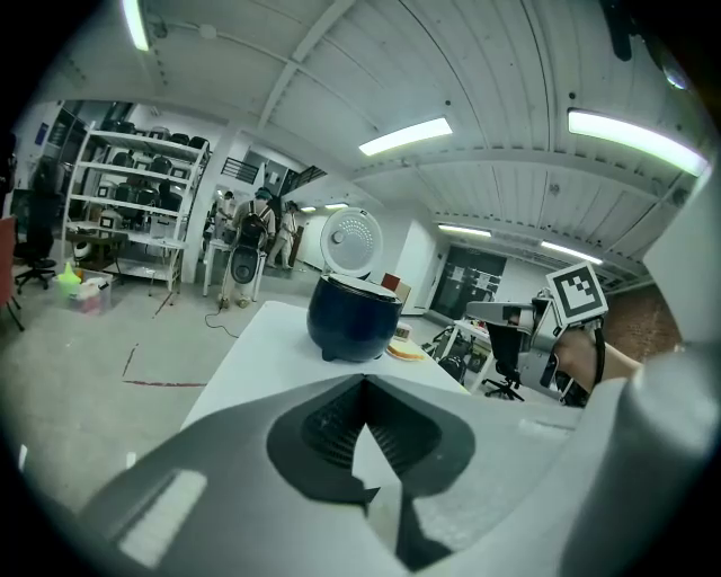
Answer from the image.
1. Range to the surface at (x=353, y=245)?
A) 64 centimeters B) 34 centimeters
A
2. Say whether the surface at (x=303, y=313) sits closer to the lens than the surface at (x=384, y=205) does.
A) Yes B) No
A
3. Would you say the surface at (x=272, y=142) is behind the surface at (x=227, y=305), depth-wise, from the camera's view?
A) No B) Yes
B
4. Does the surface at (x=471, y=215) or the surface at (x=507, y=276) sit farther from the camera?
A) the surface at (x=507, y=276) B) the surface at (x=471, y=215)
A
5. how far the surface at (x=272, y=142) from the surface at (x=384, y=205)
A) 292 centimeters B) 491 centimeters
A
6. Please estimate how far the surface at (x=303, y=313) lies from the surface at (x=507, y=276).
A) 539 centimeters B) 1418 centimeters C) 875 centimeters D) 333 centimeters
A
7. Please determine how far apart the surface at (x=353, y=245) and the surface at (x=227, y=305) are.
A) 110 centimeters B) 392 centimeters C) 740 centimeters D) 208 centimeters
D
